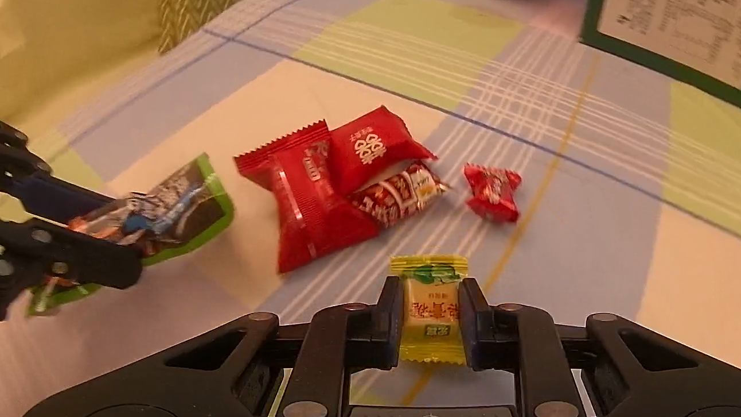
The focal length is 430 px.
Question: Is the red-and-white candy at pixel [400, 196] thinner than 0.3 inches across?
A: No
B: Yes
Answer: A

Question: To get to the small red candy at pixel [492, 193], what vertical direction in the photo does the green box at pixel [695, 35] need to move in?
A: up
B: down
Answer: B

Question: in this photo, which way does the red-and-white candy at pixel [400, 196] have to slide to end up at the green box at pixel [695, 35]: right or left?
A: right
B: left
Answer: A

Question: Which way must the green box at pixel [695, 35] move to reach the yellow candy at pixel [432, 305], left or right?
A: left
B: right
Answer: A

